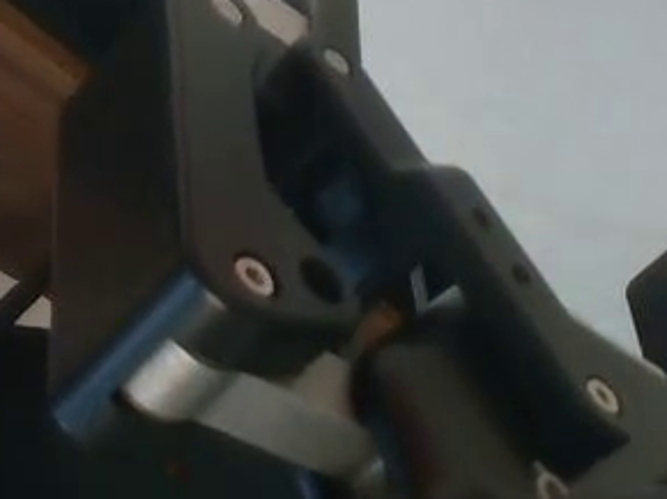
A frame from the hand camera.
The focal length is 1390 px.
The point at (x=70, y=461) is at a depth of 138 centimeters.
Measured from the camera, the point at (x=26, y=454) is 139 centimeters away.
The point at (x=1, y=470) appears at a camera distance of 139 centimeters.
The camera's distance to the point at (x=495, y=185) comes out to 61 centimeters.
